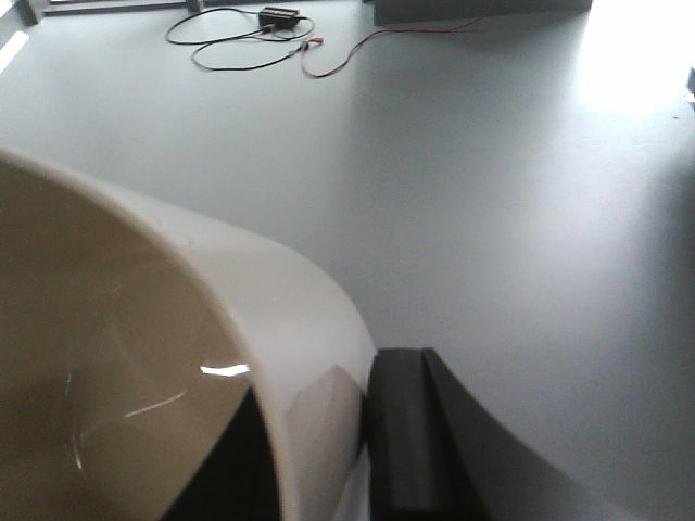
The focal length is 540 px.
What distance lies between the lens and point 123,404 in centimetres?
15.8

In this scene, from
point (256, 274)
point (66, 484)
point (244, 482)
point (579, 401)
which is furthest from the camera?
point (579, 401)

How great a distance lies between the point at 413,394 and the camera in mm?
94

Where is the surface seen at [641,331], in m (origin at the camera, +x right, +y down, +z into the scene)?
(0.670, 0.203, 1.234)

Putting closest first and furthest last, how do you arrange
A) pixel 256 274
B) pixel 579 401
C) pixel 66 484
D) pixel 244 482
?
1. pixel 244 482
2. pixel 256 274
3. pixel 66 484
4. pixel 579 401

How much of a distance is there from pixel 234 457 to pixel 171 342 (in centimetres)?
9.4

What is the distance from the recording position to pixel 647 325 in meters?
1.247

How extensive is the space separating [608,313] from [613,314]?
13mm

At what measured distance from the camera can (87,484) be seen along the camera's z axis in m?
0.152

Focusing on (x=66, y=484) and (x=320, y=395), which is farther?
(x=66, y=484)

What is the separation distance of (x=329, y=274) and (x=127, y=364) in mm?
1329

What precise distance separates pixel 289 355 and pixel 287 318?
11 millimetres

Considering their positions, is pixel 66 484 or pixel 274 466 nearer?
pixel 274 466

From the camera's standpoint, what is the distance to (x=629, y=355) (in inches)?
46.75

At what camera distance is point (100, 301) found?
155 mm

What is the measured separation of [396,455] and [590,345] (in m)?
1.235

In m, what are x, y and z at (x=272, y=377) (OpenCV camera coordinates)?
(-0.011, 0.019, 0.076)

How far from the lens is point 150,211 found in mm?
94

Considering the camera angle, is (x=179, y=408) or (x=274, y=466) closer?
(x=274, y=466)

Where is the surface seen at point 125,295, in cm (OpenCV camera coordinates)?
(-6.5, 1.6, 15.8)

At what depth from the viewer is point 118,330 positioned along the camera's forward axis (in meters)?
0.159

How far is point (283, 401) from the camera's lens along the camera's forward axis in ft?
0.248

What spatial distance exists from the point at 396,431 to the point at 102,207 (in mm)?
90
